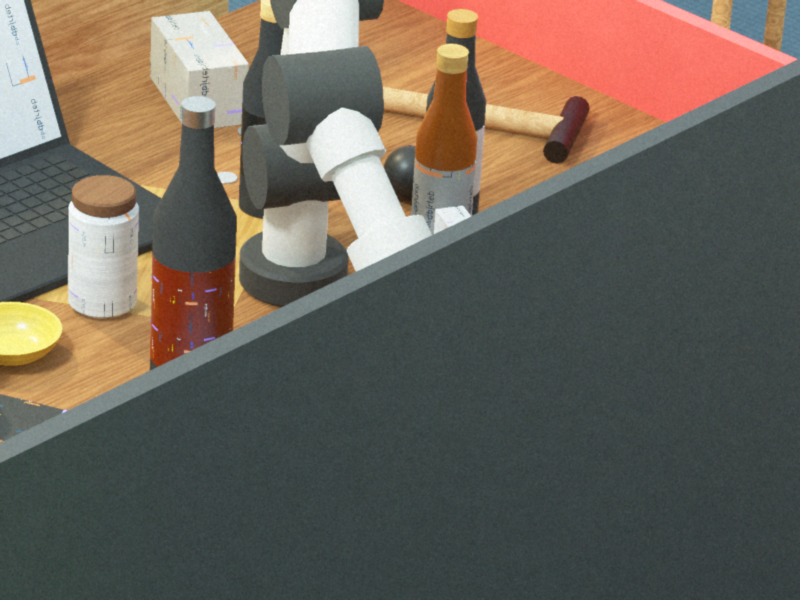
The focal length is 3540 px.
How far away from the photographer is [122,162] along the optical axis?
3678 millimetres

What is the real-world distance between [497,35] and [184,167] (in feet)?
2.84

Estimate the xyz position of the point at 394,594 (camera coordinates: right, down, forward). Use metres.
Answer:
(-0.005, 0.249, 2.997)

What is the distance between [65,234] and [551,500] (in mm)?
653

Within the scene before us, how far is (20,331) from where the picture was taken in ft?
11.03

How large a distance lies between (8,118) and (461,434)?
2.790 ft

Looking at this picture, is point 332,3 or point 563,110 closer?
point 332,3

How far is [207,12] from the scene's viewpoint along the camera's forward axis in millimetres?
3829

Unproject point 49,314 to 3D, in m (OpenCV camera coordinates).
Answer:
(-0.332, 0.014, 3.353)

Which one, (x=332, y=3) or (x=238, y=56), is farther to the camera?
(x=238, y=56)

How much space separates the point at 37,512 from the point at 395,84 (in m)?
1.35

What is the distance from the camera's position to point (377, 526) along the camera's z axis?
9.639 feet

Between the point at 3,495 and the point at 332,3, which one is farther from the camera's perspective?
the point at 332,3

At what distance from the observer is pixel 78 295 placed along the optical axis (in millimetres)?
3391

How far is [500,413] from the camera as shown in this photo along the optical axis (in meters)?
3.01

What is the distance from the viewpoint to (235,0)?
230.57 inches

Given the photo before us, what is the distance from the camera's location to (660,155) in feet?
9.97
